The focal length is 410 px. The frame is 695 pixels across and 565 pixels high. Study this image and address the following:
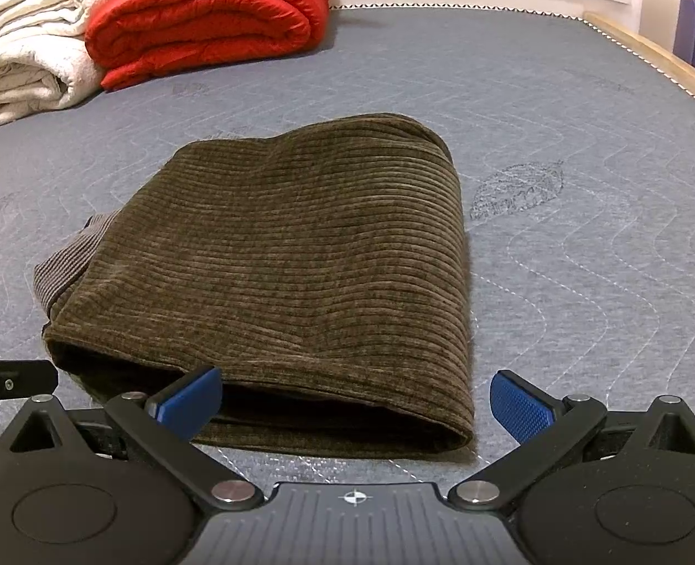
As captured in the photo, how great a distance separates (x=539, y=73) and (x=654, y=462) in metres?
0.794

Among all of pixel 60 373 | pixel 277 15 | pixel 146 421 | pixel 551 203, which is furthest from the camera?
pixel 277 15

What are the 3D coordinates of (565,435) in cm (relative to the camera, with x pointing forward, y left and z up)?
(7.1, -4.4, -3.1)

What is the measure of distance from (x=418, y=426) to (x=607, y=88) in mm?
732

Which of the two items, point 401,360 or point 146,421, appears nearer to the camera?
point 146,421

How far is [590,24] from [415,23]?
2.051ft

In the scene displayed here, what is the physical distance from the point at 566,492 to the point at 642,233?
391 millimetres

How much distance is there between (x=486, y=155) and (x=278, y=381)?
0.374 metres

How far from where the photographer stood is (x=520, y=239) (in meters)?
0.344

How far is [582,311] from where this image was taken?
283 millimetres

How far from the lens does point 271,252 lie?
0.272 meters

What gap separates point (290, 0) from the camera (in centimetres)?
71.8

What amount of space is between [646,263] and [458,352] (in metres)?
0.238

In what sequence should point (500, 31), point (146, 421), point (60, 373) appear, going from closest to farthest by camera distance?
point (146, 421) < point (60, 373) < point (500, 31)

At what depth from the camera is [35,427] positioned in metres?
0.071

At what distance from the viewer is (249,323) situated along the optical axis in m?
0.234

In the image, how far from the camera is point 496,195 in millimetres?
392

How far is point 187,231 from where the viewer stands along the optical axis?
0.965 feet

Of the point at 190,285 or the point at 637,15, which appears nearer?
the point at 190,285

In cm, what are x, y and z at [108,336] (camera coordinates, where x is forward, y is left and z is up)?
(19.8, 13.1, -3.0)

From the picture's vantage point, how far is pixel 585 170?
0.416 meters

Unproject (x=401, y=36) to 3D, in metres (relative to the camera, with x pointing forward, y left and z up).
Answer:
(0.855, -0.125, 0.584)

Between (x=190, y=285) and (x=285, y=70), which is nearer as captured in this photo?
(x=190, y=285)
